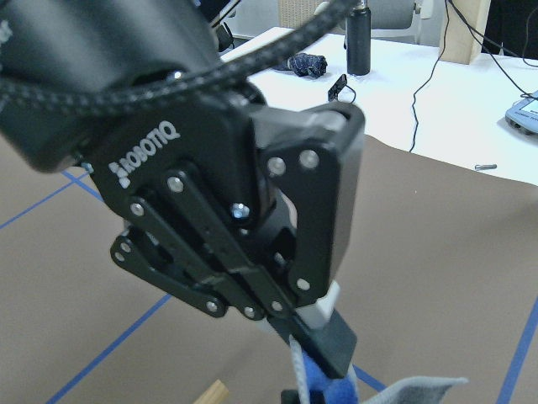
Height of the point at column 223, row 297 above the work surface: 32cm
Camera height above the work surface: 45cm
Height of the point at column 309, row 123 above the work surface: 39cm
